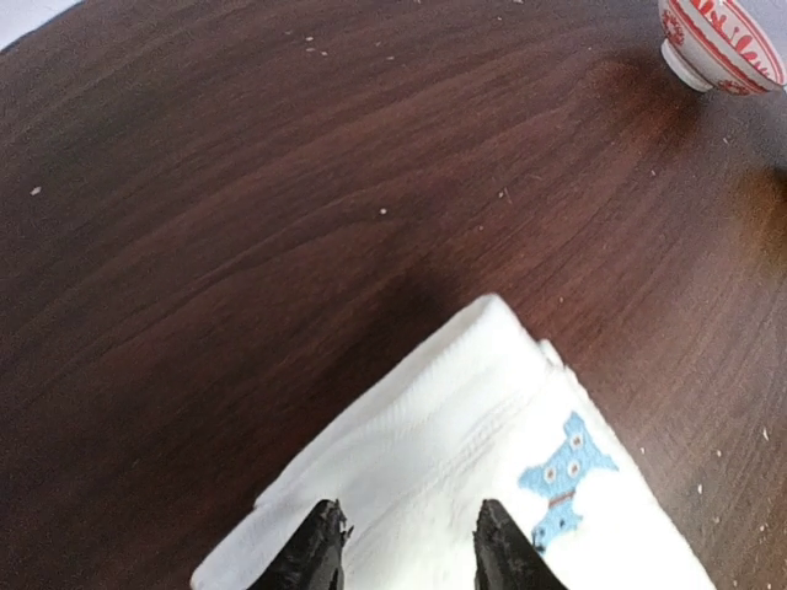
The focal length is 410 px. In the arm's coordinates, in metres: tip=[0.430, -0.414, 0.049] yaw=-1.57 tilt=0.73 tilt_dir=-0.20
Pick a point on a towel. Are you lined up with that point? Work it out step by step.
Towel: pixel (482, 417)
Going straight down, the gripper lands at: (395, 507)
Offset right in the image ≈ 0.026 m
Offset up in the image ≈ 0.027 m
Image right, in the arm's axes = (cos(yaw), sin(yaw)) = (cos(-1.57), sin(-1.57)) = (0.001, -1.000)
Image up, in the arm's axes = (-sin(yaw), cos(yaw)) = (1.000, 0.001)
Move = offset right × image right + offset up × image up = 0.026 × (0.001, -1.000) + 0.027 × (1.000, 0.001) = (0.027, -0.026) m
Target = tip + move = (0.430, -0.414) + (0.027, -0.026) = (0.457, -0.440) m
Length of the move = √(0.027² + (-0.026)²) = 0.037 m
Lined up (within 0.02 m)? 0.037 ≥ 0.02, so no
